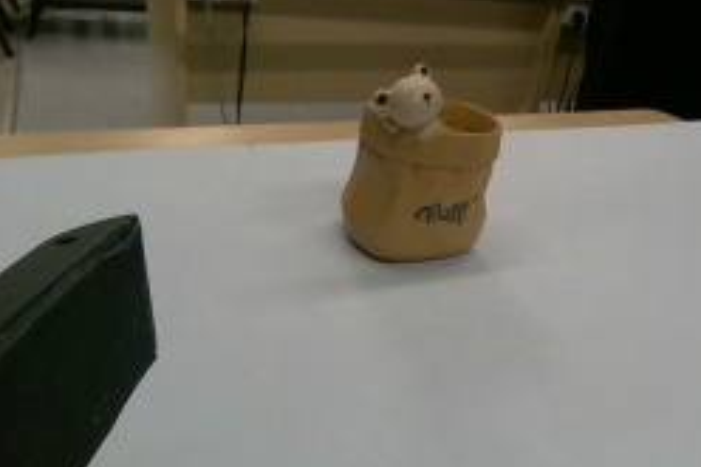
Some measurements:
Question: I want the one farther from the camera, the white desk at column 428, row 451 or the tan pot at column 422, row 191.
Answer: The tan pot lies farther out.

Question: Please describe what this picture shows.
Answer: A tan pot with a small animal figure peeking over its rim stands on a white tabletop, with a dark gripper part at the lower left.

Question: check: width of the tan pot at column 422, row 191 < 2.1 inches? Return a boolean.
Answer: false

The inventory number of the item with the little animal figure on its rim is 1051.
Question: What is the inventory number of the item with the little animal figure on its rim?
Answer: Its inventory number is 1051.

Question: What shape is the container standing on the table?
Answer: Like a small open sack

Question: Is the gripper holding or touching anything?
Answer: No, the gripper doesn't appear to be holding or touching anything.

